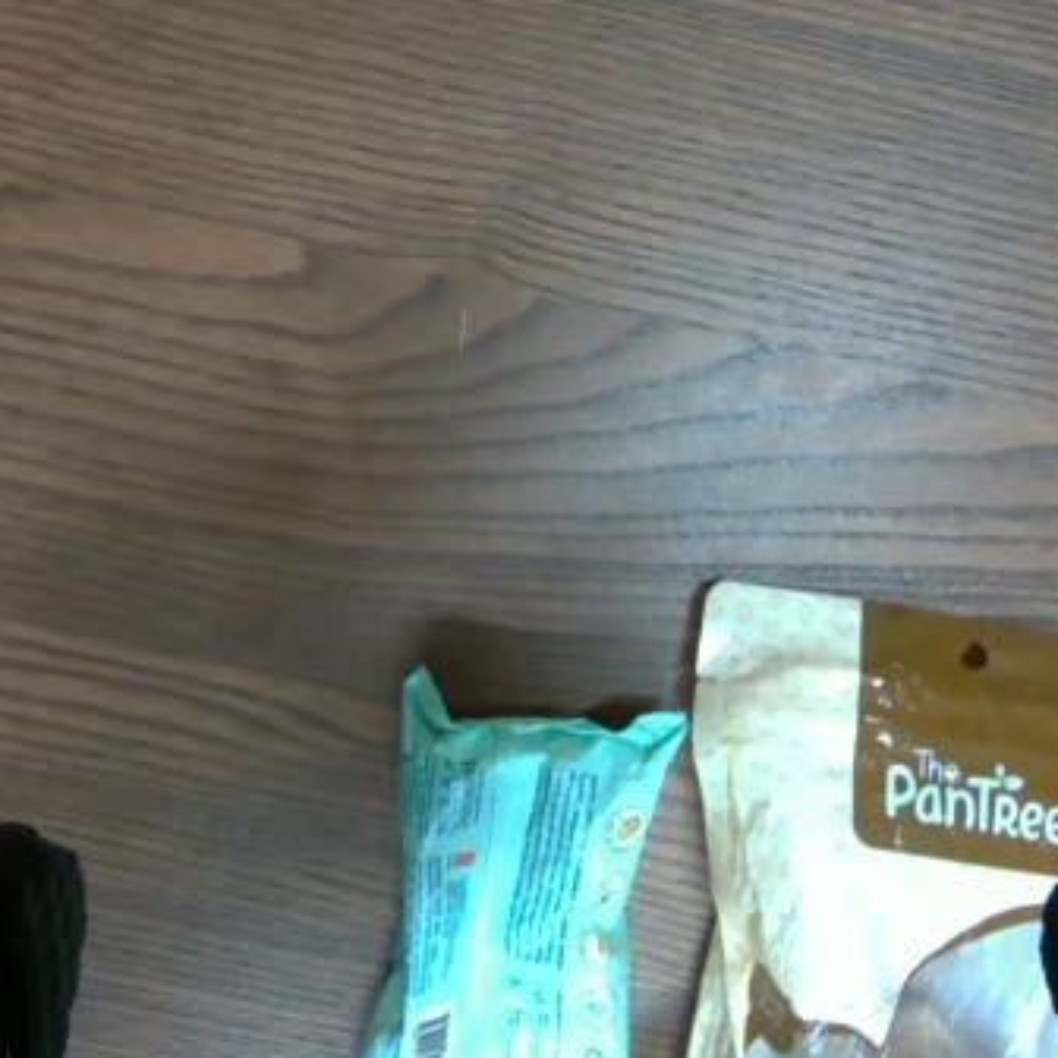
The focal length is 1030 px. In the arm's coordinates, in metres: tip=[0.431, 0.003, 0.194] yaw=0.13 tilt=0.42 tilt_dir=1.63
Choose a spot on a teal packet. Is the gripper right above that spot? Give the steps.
Teal packet: at (527, 807)
Going straight down, the gripper lands at: (527, 616)
Error right in the picture ≈ 0.000 m
Error up in the picture ≈ -0.046 m
Picture right, in the arm's axes = (cos(yaw), sin(yaw)) = (cos(0.13), sin(0.13)) = (0.992, 0.130)
Picture up, in the arm's axes = (-sin(yaw), cos(yaw)) = (-0.130, 0.992)
Move = error right · picture right + error up · picture up = 0.000 · (0.992, 0.130) + (-0.046) · (-0.130, 0.992) = (0.006, -0.046) m
Target = tip + move = (0.431, 0.003) + (0.006, -0.046) = (0.437, -0.043) m
Distance to move = √(0.006² + (-0.046)²) = 0.046 m
Lined up (within 0.02 m)? 0.046 ≥ 0.02, so no
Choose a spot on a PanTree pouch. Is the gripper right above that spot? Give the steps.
PanTree pouch: at (924, 744)
Going straight down, the gripper lands at: (527, 616)
Error right in the picture ≈ 0.107 m
Error up in the picture ≈ -0.030 m
Picture right, in the arm's axes = (cos(yaw), sin(yaw)) = (cos(0.13), sin(0.13)) = (0.992, 0.130)
Picture up, in the arm's axes = (-sin(yaw), cos(yaw)) = (-0.130, 0.992)
Move = error right · picture right + error up · picture up = 0.107 · (0.992, 0.130) + (-0.030) · (-0.130, 0.992) = (0.110, -0.016) m
Target = tip + move = (0.431, 0.003) + (0.110, -0.016) = (0.541, -0.013) m
Distance to move = √(0.110² + (-0.016)²) = 0.111 m
Lined up (within 0.02 m)? 0.111 ≥ 0.02, so no
